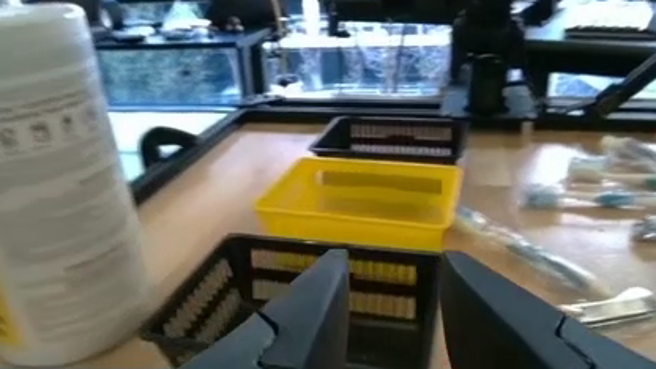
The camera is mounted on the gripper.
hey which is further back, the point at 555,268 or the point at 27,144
the point at 555,268
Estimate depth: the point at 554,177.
Depth: 21.6 in.
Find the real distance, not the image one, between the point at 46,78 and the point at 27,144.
The distance is about 1.5 in.
